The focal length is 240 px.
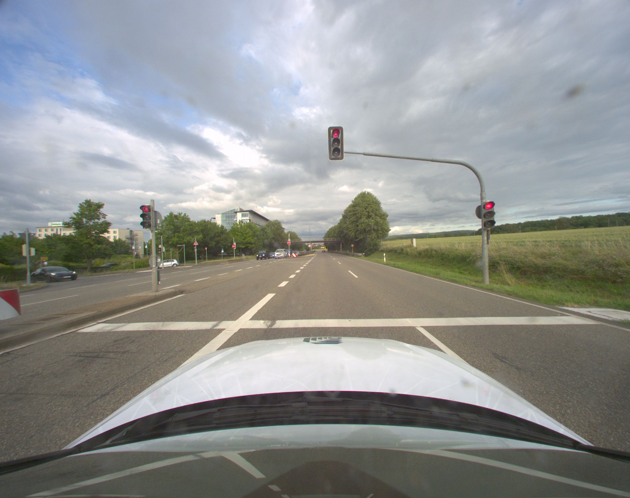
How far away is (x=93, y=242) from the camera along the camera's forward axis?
138 feet

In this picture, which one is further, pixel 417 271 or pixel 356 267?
pixel 356 267

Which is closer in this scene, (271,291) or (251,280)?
(271,291)

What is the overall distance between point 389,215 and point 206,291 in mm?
45618

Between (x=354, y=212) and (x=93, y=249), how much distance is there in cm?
4798

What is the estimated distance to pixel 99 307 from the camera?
6.32 metres

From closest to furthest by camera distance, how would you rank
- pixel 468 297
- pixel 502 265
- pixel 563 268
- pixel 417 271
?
pixel 468 297
pixel 563 268
pixel 502 265
pixel 417 271

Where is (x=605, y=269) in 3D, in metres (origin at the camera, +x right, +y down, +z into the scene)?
(10.35, 0.77, 8.52)

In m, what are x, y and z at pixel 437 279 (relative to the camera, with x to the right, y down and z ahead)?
(5.67, 1.49, 11.31)

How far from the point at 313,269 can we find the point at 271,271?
327cm

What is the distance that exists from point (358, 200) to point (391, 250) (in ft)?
49.5

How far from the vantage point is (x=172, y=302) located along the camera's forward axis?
23.9 feet

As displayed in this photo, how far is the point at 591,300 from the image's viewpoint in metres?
6.58

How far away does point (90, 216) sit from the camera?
4136cm

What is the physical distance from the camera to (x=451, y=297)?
7232 mm

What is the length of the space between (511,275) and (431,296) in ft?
25.6

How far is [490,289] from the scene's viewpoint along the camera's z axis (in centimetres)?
834

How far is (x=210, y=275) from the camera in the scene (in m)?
15.9

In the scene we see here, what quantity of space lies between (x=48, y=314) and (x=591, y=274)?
17.8 metres

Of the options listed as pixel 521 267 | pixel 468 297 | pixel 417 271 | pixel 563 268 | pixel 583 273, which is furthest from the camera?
pixel 417 271

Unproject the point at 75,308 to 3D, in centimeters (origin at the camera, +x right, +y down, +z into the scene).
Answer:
(-724, 179, 700)

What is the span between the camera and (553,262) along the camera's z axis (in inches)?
406

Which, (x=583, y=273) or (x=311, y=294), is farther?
(x=583, y=273)
